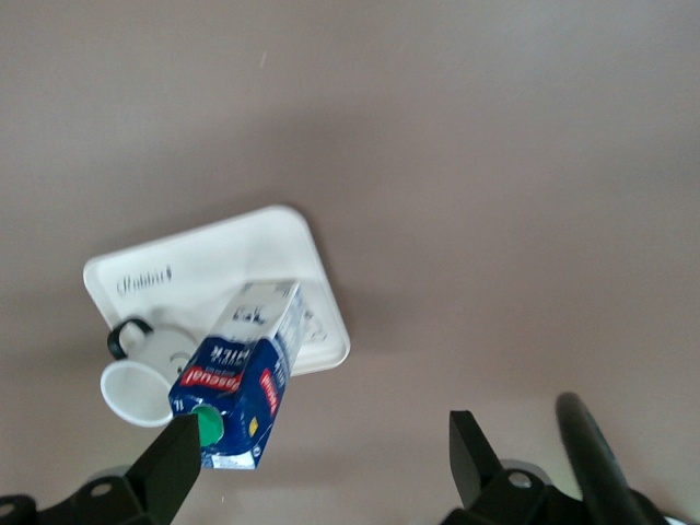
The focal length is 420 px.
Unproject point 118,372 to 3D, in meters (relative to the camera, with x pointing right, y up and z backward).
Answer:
(-0.285, -0.132, -0.511)

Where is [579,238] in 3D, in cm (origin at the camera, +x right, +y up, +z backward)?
(24.7, 2.8, -45.9)

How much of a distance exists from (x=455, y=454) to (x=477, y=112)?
14.41 inches

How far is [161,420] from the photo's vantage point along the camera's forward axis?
518mm

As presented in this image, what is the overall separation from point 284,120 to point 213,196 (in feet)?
0.405

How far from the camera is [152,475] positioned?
11.4 cm

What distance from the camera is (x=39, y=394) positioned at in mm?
658

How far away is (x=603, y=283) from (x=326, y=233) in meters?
0.320

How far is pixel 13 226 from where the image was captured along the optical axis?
54.0 cm

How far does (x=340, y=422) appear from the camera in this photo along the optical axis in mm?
610

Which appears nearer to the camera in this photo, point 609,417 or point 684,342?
point 684,342

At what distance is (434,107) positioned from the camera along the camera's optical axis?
0.423 metres

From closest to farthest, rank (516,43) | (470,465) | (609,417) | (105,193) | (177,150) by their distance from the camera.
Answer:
(470,465)
(516,43)
(177,150)
(105,193)
(609,417)

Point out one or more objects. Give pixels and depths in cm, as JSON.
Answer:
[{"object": "milk", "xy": [246, 377], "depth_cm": 37.1}]

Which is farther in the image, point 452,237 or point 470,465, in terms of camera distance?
point 452,237

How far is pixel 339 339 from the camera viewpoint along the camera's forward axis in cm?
54.4

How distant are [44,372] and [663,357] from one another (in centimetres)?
85.6

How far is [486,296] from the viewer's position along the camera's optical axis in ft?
1.643
